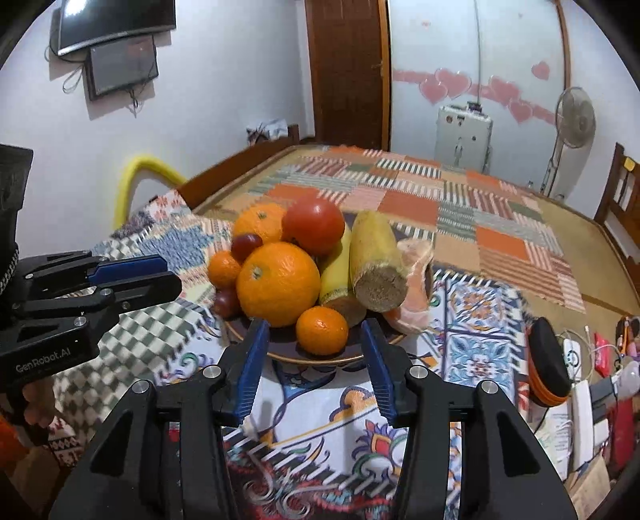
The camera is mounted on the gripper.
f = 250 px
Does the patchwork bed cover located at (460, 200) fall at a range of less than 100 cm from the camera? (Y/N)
Y.

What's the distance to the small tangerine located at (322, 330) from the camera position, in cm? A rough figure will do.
Approximately 15 cm.

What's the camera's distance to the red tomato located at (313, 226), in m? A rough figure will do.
Approximately 0.18 m.

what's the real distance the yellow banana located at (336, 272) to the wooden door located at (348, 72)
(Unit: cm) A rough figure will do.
Approximately 270 cm.

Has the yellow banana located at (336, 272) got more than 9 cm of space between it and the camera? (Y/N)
Y.

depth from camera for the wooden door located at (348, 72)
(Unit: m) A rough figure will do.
Approximately 1.96 m.

